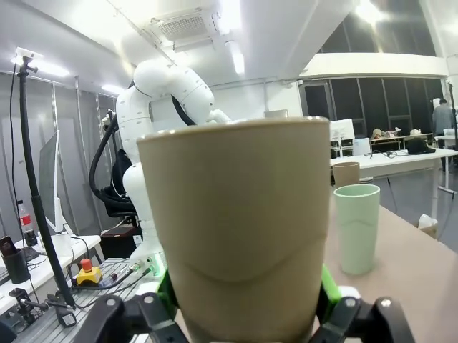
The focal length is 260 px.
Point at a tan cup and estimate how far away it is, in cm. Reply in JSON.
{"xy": [239, 191], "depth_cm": 6.6}
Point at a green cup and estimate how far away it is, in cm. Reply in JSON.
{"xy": [356, 200], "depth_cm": 38.6}
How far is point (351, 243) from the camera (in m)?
0.415
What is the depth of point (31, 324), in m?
0.527
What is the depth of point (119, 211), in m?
2.947
